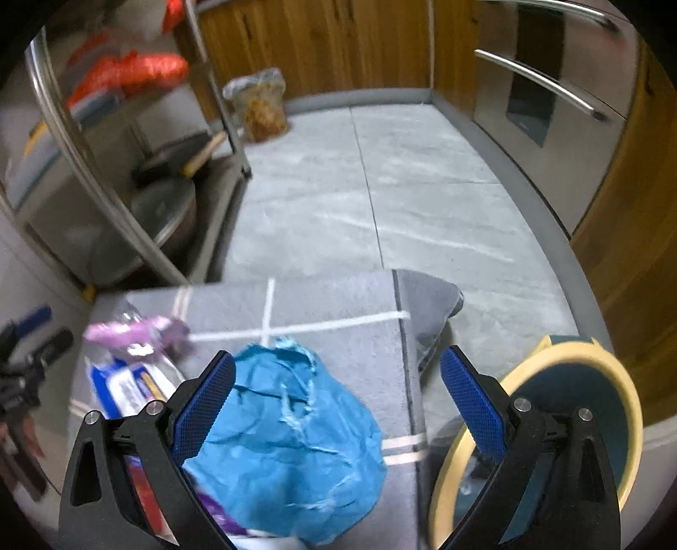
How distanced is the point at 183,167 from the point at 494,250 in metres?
0.805

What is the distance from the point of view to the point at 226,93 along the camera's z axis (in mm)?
783

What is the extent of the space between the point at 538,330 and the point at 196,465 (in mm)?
610

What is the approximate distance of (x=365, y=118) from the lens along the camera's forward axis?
1033mm

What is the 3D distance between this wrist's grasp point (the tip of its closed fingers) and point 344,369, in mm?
104

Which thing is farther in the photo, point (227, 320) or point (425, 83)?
point (425, 83)

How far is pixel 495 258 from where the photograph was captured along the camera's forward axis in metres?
0.538

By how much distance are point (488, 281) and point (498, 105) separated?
0.558 metres

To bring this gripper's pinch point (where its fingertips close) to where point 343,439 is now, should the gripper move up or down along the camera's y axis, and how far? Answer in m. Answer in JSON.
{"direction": "down", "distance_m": 0.084}

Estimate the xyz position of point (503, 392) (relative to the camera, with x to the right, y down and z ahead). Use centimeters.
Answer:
(5.7, 3.9, 7.2)

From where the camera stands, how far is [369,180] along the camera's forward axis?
0.745 metres

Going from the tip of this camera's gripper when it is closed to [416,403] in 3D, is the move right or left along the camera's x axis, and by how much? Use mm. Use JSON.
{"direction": "right", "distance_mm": 64}

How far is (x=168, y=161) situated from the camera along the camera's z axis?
510mm

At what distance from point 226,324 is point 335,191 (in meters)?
0.569

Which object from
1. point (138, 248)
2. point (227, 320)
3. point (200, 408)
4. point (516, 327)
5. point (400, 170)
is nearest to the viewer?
point (200, 408)

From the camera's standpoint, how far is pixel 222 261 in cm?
63.6

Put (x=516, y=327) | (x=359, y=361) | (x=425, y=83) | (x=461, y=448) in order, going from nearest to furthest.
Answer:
(x=461, y=448)
(x=359, y=361)
(x=516, y=327)
(x=425, y=83)

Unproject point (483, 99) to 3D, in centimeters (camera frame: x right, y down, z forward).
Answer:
(48.3, -60.7, 61.9)

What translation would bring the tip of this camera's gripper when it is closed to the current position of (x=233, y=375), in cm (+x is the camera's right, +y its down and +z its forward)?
(-4.8, 0.6, -2.5)

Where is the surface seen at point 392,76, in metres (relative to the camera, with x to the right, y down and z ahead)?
(0.260, -1.002, 0.976)

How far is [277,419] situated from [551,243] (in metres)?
0.685

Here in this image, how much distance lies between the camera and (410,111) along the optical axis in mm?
1051

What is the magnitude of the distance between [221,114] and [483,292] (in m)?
0.866

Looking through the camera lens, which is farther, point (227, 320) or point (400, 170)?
point (400, 170)

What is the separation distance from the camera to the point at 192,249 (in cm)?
51.1

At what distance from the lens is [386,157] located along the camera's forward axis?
812 millimetres

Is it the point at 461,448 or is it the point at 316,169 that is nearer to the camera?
the point at 461,448
